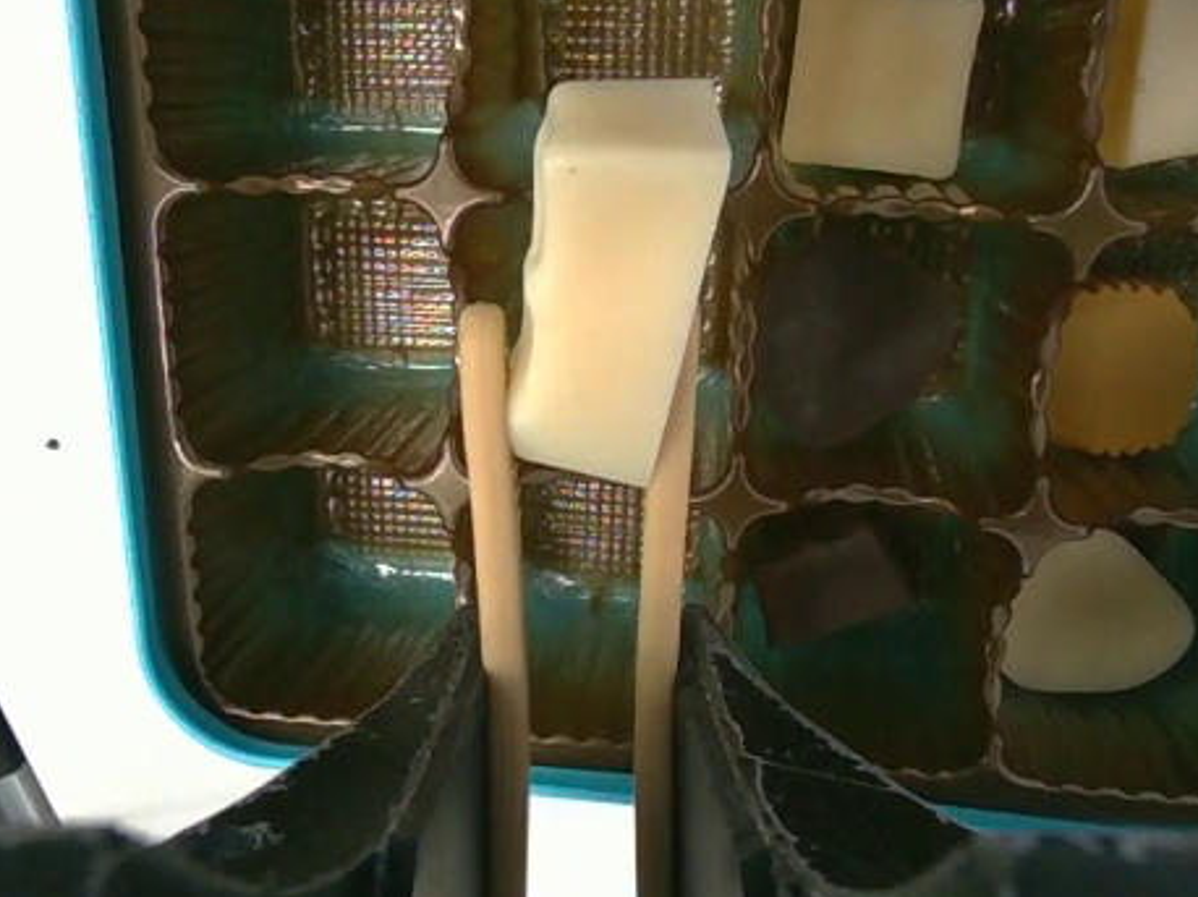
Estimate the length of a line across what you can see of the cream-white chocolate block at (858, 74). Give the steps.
Real size ≈ 2.7 cm
Edge pixels: (790, 65), (966, 89)
Apparent size = √((966 - 790)² + (89 - 65)²) = 178 px
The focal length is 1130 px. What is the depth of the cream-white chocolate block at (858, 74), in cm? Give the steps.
Depth = focal length · real size / apparent size = 1130 · 2.7 / 178 = 17.1 cm
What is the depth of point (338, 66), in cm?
19.1
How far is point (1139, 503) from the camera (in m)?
0.167
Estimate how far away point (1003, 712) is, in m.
0.177
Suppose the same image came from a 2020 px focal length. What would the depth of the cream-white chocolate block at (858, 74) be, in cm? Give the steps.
Depth = focal length · real size / apparent size = 2020 · 2.7 / 178 = 30.6 cm
